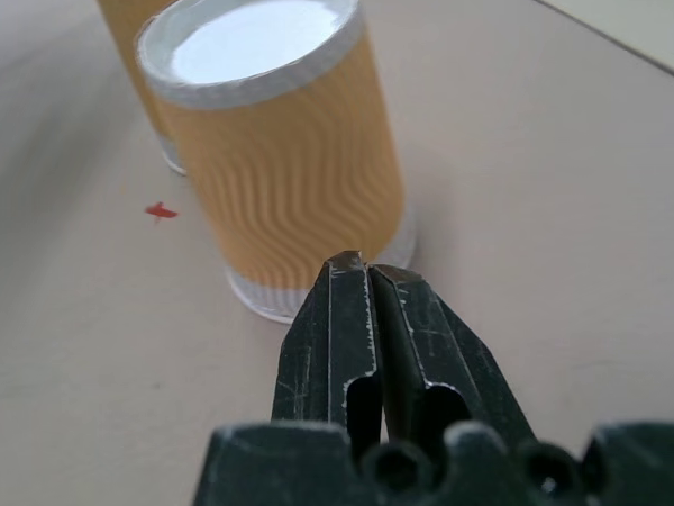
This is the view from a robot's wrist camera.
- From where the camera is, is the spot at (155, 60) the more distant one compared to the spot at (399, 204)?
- nope
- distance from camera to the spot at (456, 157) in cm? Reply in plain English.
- Measured from the camera, the spot at (456, 157) is 18.6 cm away.
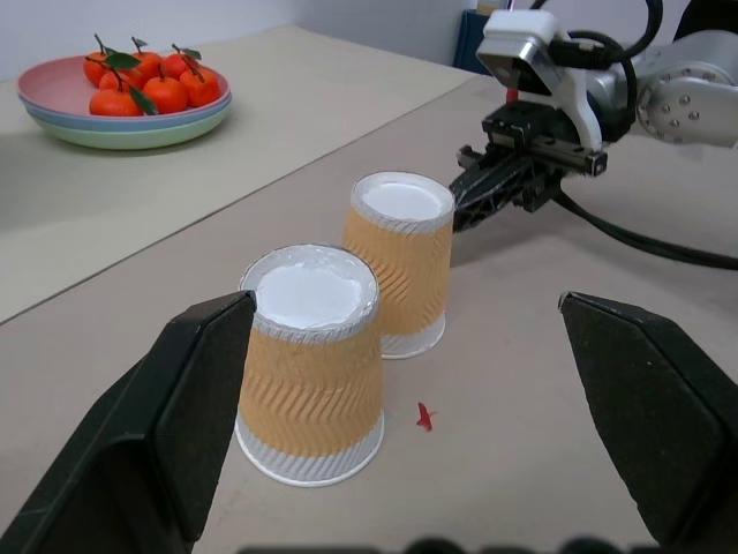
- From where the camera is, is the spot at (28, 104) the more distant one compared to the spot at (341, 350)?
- yep
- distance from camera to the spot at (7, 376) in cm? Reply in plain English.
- Measured from the camera, the spot at (7, 376) is 22.9 cm away.
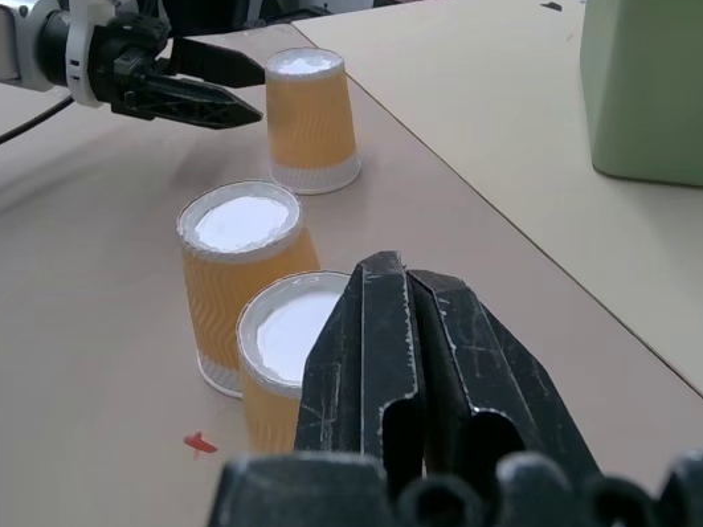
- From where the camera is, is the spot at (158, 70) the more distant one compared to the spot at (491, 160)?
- nope
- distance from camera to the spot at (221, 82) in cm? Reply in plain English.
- Measured from the camera, the spot at (221, 82) is 40.6 cm away.
